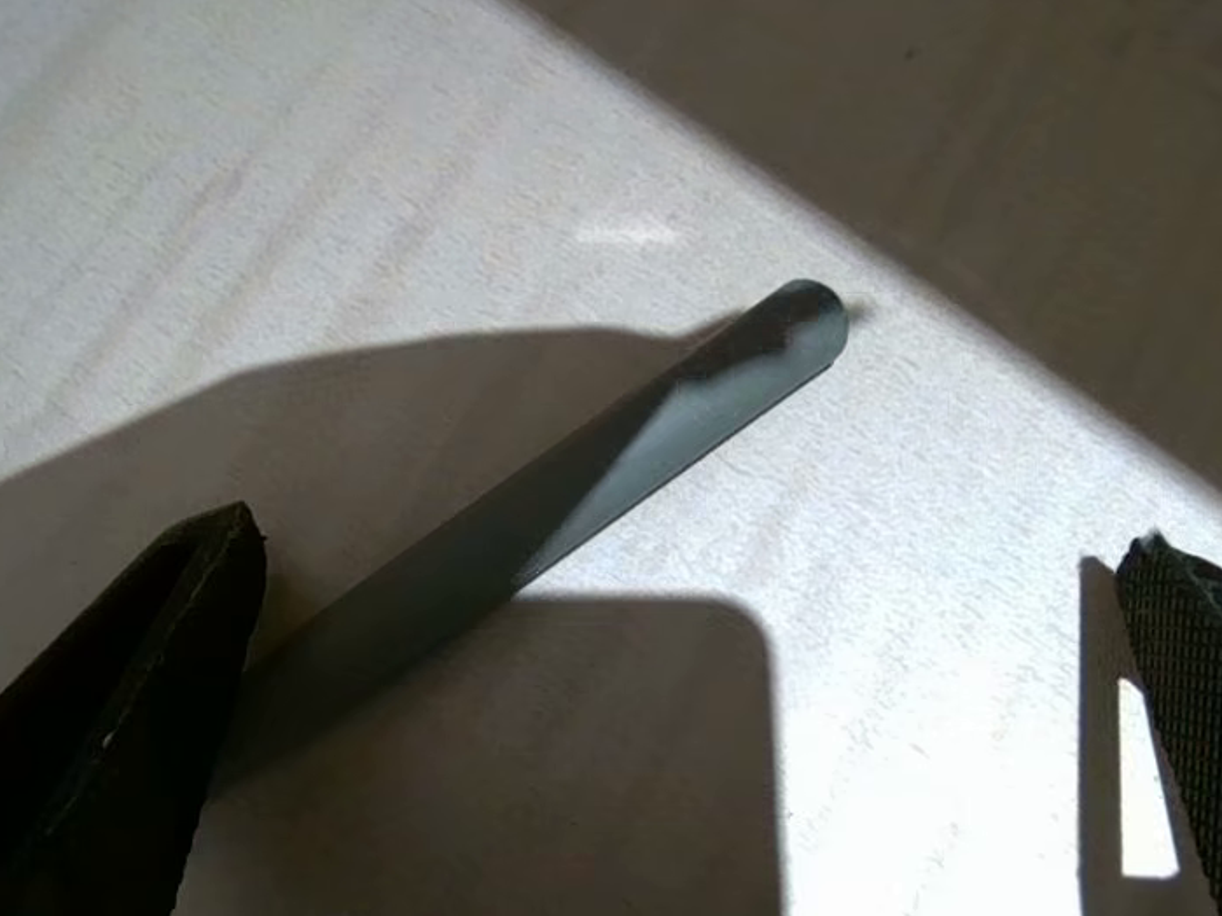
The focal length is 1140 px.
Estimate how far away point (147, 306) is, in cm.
14.0
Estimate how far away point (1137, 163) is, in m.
0.148
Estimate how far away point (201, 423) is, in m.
0.136
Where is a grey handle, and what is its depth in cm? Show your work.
Pixel: (558, 478)
Edge pixels: (497, 484), (554, 565)
Apparent size = √((554 − 497)² + (565 − 484)²) = 99 px
Actual size ≈ 1.2 cm
Distance from the camera = focal length × actual size / apparent size = 1140 × 1.2 / 99 = 13.8 cm
